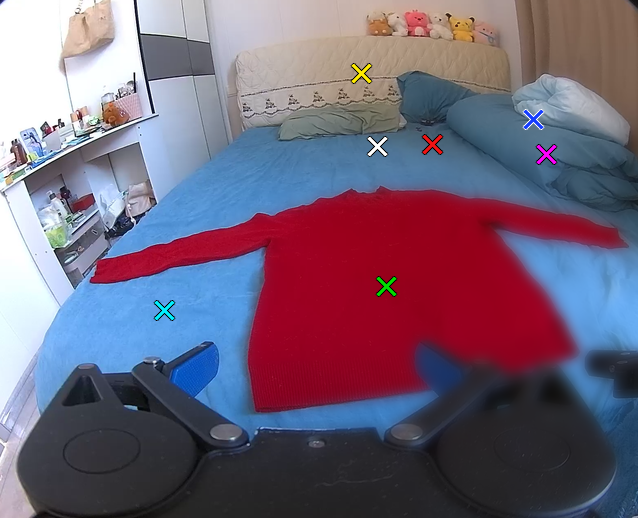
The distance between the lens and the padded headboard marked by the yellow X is 157 centimeters.
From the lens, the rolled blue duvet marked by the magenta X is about 62 centimeters away.
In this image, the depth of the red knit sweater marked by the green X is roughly 43 centimeters.
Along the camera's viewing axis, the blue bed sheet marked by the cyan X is 43 centimeters out.
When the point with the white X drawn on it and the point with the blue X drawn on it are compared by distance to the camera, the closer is the point with the blue X drawn on it.
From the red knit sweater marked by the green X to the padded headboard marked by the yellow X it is 164 centimeters.
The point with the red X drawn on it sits 111 centimeters from the camera.
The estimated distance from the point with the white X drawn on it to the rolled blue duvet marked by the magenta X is 66 centimeters.
